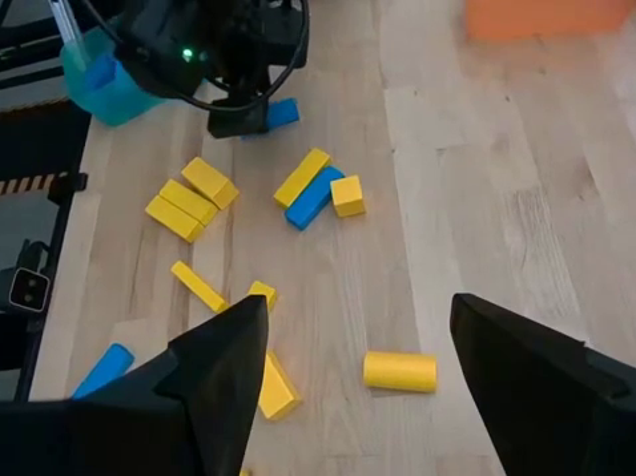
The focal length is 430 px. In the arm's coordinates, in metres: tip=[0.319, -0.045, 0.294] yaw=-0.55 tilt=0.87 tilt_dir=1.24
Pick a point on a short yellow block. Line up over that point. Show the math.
Short yellow block: pixel (166, 214)
Going straight down, the gripper lands at: (417, 417)
Offset right in the picture ≈ -0.262 m
Offset up in the picture ≈ 0.219 m
Picture right, in the arm's axes = (cos(yaw), sin(yaw)) = (cos(-0.55), sin(-0.55)) = (0.853, -0.523)
Picture up, in the arm's axes = (-sin(yaw), cos(yaw)) = (0.523, 0.853)
Move = offset right × picture right + offset up × picture up = -0.262 × (0.853, -0.523) + 0.219 × (0.523, 0.853) = (-0.109, 0.324) m
Goal = tip + move = (0.319, -0.045) + (-0.109, 0.324) = (0.210, 0.279) m
Length of the move = √((-0.109)² + 0.324²) = 0.342 m
Lined up to begin with (within 0.02 m)? 0.342 ≥ 0.02, so no
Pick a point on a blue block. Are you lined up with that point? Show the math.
Blue block: pixel (314, 197)
Going straight down, the gripper lands at: (417, 417)
Offset right in the picture ≈ -0.086 m
Offset up in the picture ≈ 0.218 m
Picture right, in the arm's axes = (cos(yaw), sin(yaw)) = (cos(-0.55), sin(-0.55)) = (0.853, -0.523)
Picture up, in the arm's axes = (-sin(yaw), cos(yaw)) = (0.523, 0.853)
Move = offset right × picture right + offset up × picture up = -0.086 × (0.853, -0.523) + 0.218 × (0.523, 0.853) = (0.041, 0.231) m
Goal = tip + move = (0.319, -0.045) + (0.041, 0.231) = (0.360, 0.186) m
Length of the move = √(0.041² + 0.231²) = 0.235 m
Lined up (within 0.02 m)? 0.235 ≥ 0.02, so no
